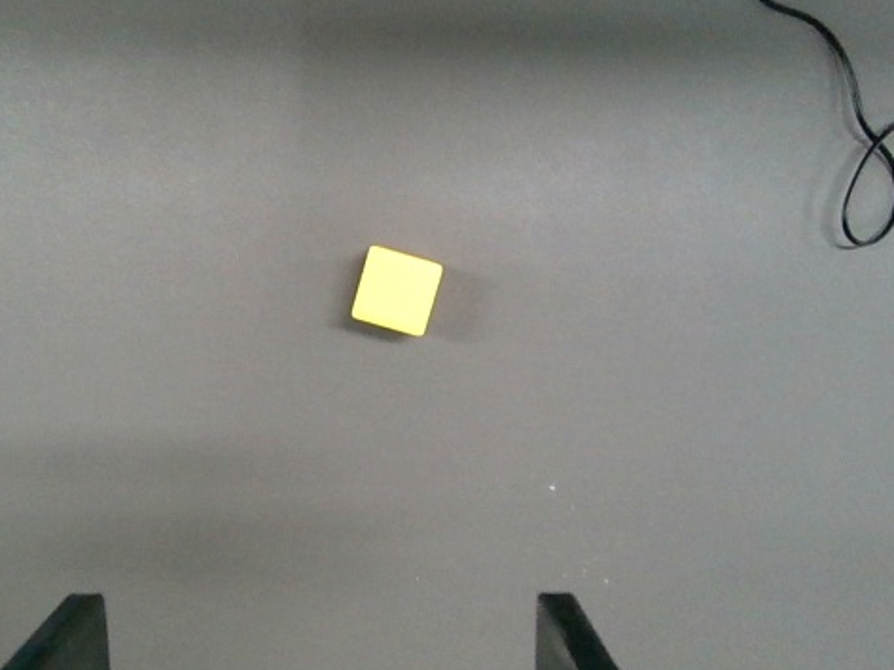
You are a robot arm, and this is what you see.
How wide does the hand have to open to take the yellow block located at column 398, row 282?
Roughly 5.0 centimeters.

